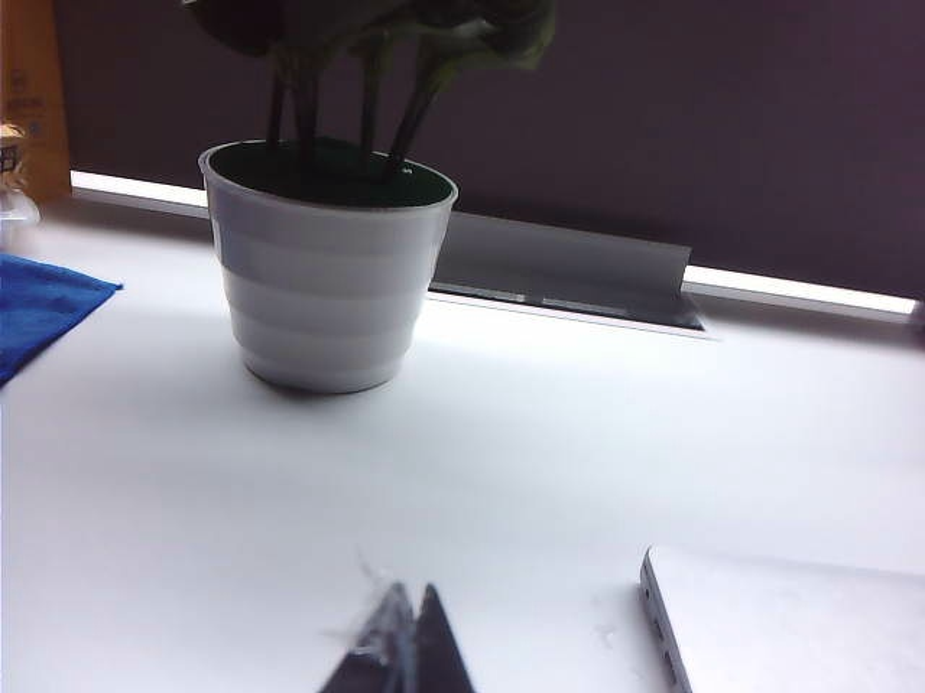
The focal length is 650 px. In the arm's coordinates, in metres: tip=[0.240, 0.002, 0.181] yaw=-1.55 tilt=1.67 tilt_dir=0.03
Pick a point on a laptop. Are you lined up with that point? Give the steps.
Laptop: at (743, 624)
Going straight down, the gripper lands: below the picture
Error right in the picture: about 0.143 m
Error up in the picture: about 0.146 m
Picture right, in the arm's axes = (cos(yaw), sin(yaw)) = (cos(-1.55), sin(-1.55)) = (0.021, -1.000)
Picture up, in the arm's axes = (-sin(yaw), cos(yaw)) = (1.000, 0.021)
Move = error right * picture right + error up * picture up = 0.143 * (0.021, -1.000) + 0.146 * (1.000, 0.021) = (0.149, -0.140) m
New position = tip + move = (0.240, 0.002) + (0.149, -0.140) = (0.389, -0.138) m
Distance to move = sqrt(0.149^2 + (-0.140)^2) = 0.204 m
Lined up (within 0.02 m)? 0.204 >= 0.02, so no
